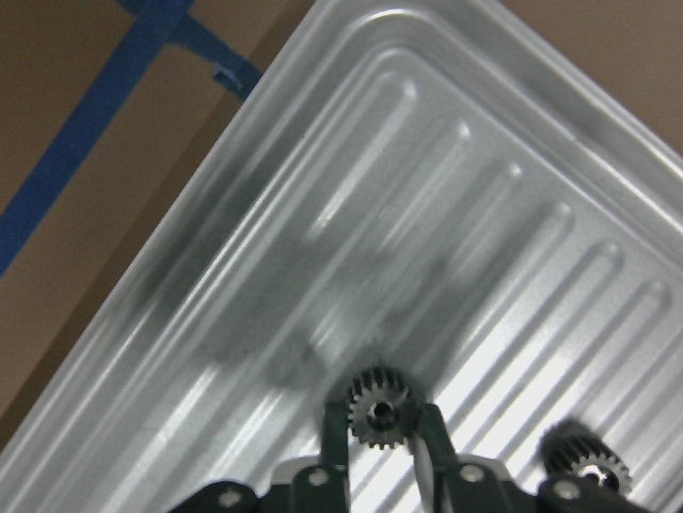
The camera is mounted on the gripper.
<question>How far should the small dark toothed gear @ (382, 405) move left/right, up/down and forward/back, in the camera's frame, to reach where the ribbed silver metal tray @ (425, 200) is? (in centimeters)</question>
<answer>Right 1 centimeter / up 6 centimeters / back 0 centimeters</answer>
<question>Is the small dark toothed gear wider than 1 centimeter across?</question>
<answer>Yes</answer>
